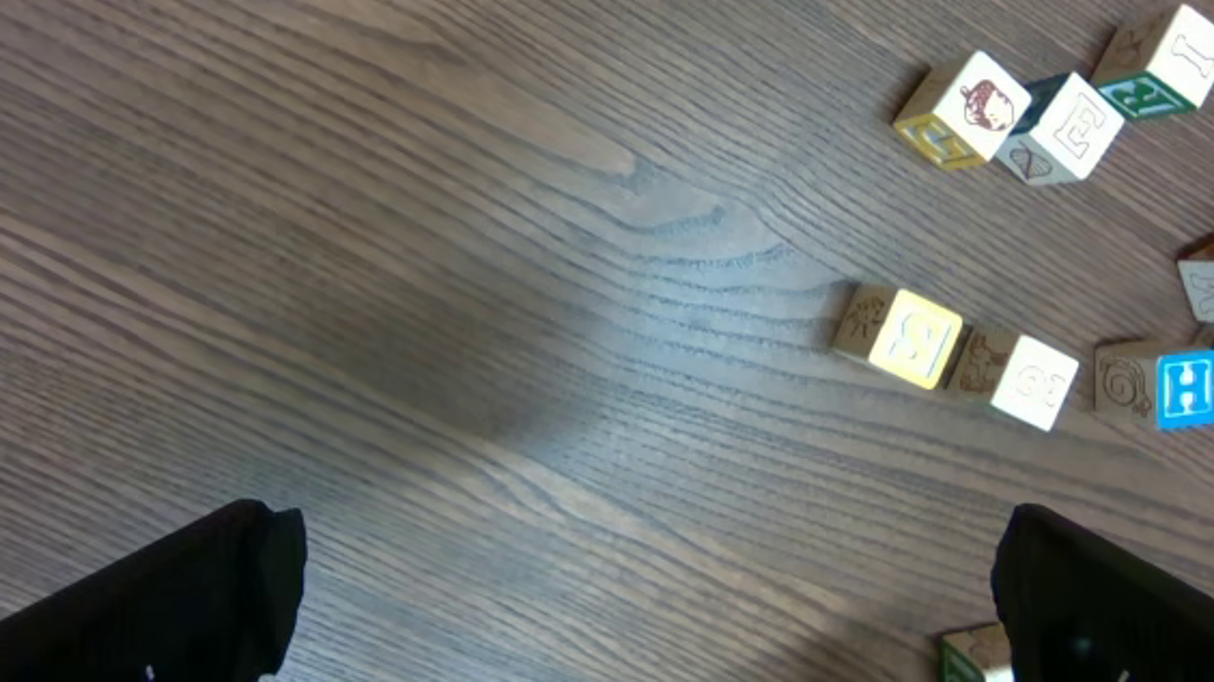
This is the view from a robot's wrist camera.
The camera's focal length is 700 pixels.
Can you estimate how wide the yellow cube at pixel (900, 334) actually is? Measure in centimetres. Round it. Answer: About 4 cm across.
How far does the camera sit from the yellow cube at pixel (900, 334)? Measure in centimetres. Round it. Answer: The yellow cube at pixel (900, 334) sits about 26 cm away.
